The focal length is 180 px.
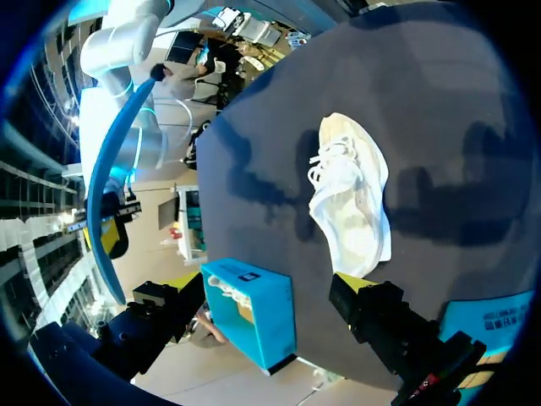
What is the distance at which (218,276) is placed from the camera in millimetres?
525

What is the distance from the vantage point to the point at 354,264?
0.752ft

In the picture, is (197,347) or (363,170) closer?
(363,170)

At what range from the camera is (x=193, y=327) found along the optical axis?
133.3cm

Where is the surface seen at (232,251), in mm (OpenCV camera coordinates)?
(-148, 183, 715)

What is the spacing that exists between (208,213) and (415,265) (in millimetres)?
879

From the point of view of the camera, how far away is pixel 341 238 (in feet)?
0.914

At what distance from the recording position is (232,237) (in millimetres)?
709

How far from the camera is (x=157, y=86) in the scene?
1.308 metres

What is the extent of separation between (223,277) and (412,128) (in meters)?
0.600

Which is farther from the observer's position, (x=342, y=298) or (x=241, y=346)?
(x=241, y=346)

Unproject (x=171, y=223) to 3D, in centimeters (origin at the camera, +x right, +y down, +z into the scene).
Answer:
(-106.2, 17.7, 174.0)

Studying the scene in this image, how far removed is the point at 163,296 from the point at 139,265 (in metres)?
2.555

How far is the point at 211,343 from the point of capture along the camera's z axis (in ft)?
4.132

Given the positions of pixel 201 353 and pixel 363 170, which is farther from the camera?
pixel 201 353

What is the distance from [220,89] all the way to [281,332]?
90.96 inches

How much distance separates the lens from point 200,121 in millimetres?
1955

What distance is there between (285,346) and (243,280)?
0.265 m

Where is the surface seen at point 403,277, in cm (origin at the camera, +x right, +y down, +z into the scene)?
(24.9, 13.0, 24.1)

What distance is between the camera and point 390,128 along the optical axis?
0.243 meters

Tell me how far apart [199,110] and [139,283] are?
2453mm

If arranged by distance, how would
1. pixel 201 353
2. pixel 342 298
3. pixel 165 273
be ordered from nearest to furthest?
pixel 342 298
pixel 201 353
pixel 165 273

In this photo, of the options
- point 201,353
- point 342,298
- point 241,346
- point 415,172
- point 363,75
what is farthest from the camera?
point 201,353
